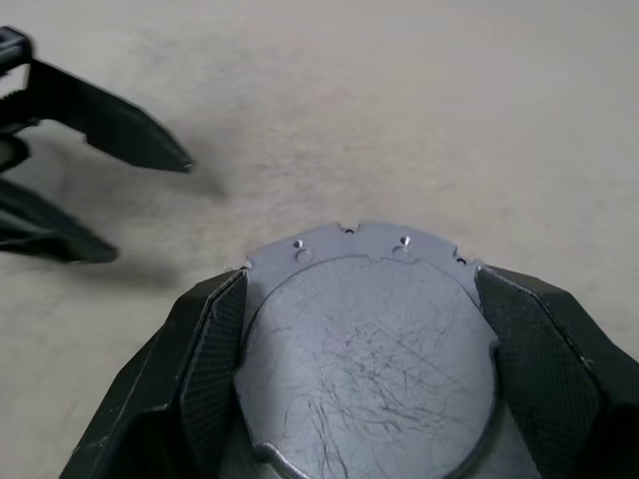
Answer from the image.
If I'm looking through this camera, how far away is pixel (30, 337)? Measure in millimetres.
=> 125 mm
If I'm looking through this camera, how far away is pixel (548, 261)? Measure in millimetres.
=> 135 mm
If I'm looking through this camera, how far away is pixel (534, 429)? Measure in millimetres.
=> 71 mm
If I'm looking through this camera, how far away is pixel (404, 419)? Measure in millimetres.
=> 76 mm
If I'm looking through this camera, how far away is pixel (570, 247)? Measure in millimetres.
=> 137 mm
